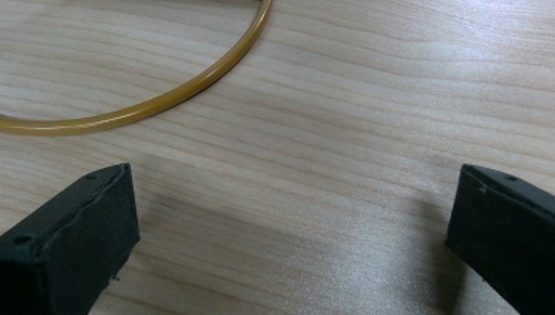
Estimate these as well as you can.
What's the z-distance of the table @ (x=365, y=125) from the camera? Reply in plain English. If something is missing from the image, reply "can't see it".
Along the camera's viewing axis, the table @ (x=365, y=125) is 118 mm out.
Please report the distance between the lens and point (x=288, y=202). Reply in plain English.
The camera's distance to point (x=288, y=202) comes out to 102 mm.
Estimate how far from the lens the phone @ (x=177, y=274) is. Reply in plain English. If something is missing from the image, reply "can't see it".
can't see it
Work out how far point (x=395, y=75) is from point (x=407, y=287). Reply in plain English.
The segment joining point (x=395, y=75) and point (x=407, y=287) has a length of 80 mm.
